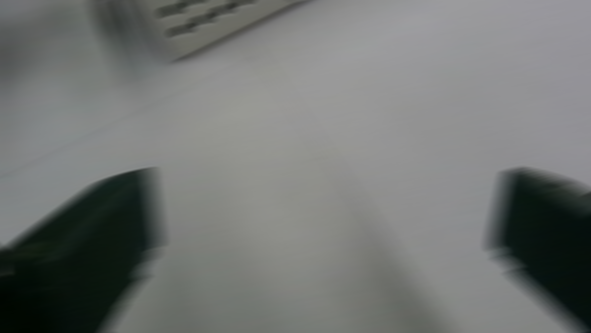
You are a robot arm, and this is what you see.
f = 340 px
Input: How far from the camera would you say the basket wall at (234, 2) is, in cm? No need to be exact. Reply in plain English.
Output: The depth of the basket wall at (234, 2) is 23cm.
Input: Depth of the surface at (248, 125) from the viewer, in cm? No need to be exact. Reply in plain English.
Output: Relative to the camera, the surface at (248, 125) sits at a depth of 20cm.
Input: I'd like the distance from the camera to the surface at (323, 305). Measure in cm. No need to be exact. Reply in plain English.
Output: The surface at (323, 305) is at a depth of 15cm.
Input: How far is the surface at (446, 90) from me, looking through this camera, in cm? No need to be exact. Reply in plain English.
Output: The distance between the lens and the surface at (446, 90) is 20cm.
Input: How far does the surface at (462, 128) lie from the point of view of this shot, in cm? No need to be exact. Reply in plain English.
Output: The estimated depth of the surface at (462, 128) from the camera is 18cm.
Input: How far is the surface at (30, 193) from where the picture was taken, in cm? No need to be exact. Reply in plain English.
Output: In this image, the depth of the surface at (30, 193) is roughly 21cm.
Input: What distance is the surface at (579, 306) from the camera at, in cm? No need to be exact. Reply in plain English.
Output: Measured from the camera, the surface at (579, 306) is 7cm away.
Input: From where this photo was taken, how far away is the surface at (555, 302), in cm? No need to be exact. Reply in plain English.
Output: In camera coordinates, the surface at (555, 302) has a depth of 8cm.
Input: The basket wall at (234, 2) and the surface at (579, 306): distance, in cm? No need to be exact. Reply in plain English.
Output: A straight line from the basket wall at (234, 2) to the surface at (579, 306) would be 23cm long.
